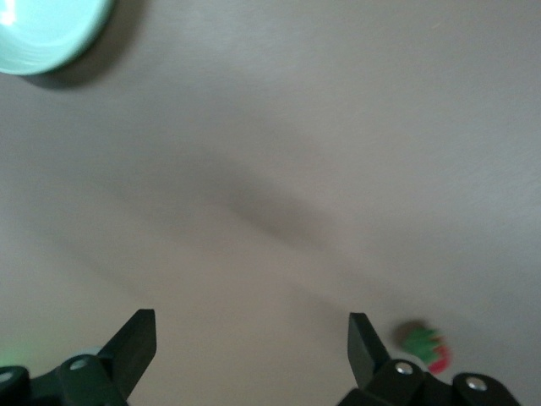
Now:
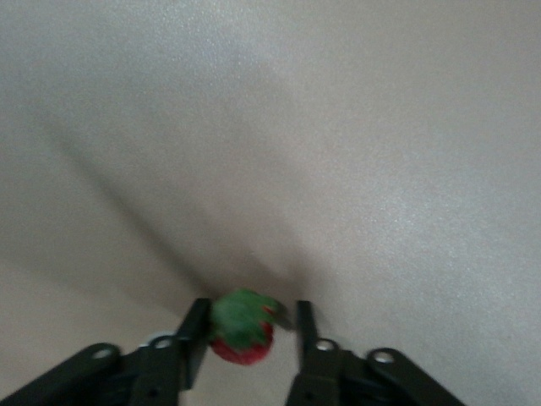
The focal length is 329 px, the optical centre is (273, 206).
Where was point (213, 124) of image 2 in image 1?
[385, 235]
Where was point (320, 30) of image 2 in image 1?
[440, 168]
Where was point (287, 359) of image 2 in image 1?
[465, 363]
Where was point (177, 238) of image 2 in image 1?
[377, 302]
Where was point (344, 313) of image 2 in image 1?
[498, 330]
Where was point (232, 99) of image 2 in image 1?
[394, 219]
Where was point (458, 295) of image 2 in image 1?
out of view
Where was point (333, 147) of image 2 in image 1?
[465, 233]
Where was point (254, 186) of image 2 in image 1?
[419, 265]
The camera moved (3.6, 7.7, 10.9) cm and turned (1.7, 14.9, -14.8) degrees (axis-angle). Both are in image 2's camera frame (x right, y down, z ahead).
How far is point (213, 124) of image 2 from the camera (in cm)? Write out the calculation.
Same point in image 1: (385, 235)
Lens distortion: small
Without the rotation = (385, 235) rotated by (-1.7, -14.9, 14.8) degrees = (285, 259)
Disparity in y = 259 - 124 = 135 px
Pixels from centre = 259 - 206 = 53 px
Depth = (focal length * move down - pixels from centre * move ahead) / disparity = (329 * 7.7 - 53 * 10.9) / 135 = (2533.3 - 577.7) / 135 = 1955.6 / 135 = 14.5 cm
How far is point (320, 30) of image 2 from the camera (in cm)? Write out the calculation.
Same point in image 1: (440, 168)
Lens distortion: small
Without the rotation = (440, 168) rotated by (-1.7, -14.9, 14.8) degrees = (346, 210)
Disparity in y = 210 - 30 = 180 px
Pixels from centre = 210 - 206 = 4 px
Depth = (focal length * move down - pixels from centre * move ahead) / disparity = (329 * 7.7 - 4 * 10.9) / 180 = (2533.3 - 43.6) / 180 = 2489.7 / 180 = 13.8 cm
